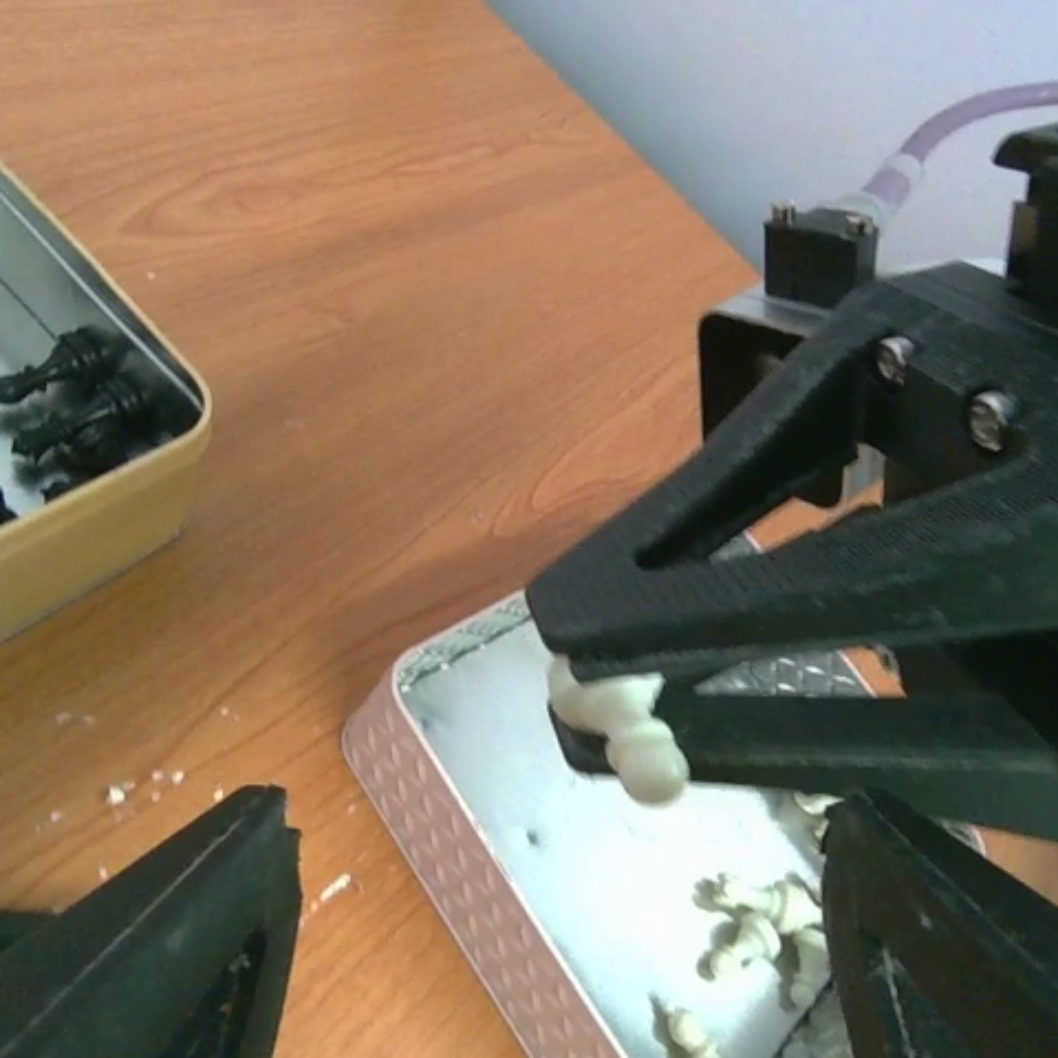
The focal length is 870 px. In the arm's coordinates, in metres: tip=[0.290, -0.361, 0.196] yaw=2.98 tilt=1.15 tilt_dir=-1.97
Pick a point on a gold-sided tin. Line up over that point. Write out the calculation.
Gold-sided tin: pixel (60, 521)
Spot straight below the gripper: (245, 1044)
Error right in the picture ≈ -0.080 m
Error up in the picture ≈ 0.108 m
Picture right, in the arm's axes = (cos(yaw), sin(yaw)) = (cos(2.98), sin(2.98)) = (-0.987, 0.161)
Picture up, in the arm's axes = (-sin(yaw), cos(yaw)) = (-0.161, -0.987)
Move = error right × picture right + error up × picture up = -0.080 × (-0.987, 0.161) + 0.108 × (-0.161, -0.987) = (0.062, -0.119) m
New position = tip + move = (0.290, -0.361) + (0.062, -0.119) = (0.352, -0.480) m
Length of the move = √(0.062² + (-0.119)²) = 0.134 m
Lined up already (within 0.02 m)? 0.134 ≥ 0.02, so no
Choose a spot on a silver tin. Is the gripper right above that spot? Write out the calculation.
Silver tin: pixel (430, 770)
Spot straight below the gripper: (245, 1044)
Error right in the picture ≈ 0.028 m
Error up in the picture ≈ 0.062 m
Picture right, in the arm's axes = (cos(yaw), sin(yaw)) = (cos(2.98), sin(2.98)) = (-0.987, 0.161)
Picture up, in the arm's axes = (-sin(yaw), cos(yaw)) = (-0.161, -0.987)
Move = error right × picture right + error up × picture up = 0.028 × (-0.987, 0.161) + 0.062 × (-0.161, -0.987) = (-0.038, -0.057) m
New position = tip + move = (0.290, -0.361) + (-0.038, -0.057) = (0.252, -0.418) m
Length of the move = √((-0.038)² + (-0.057)²) = 0.069 m
Lined up (within 0.02 m)? 0.069 ≥ 0.02, so no
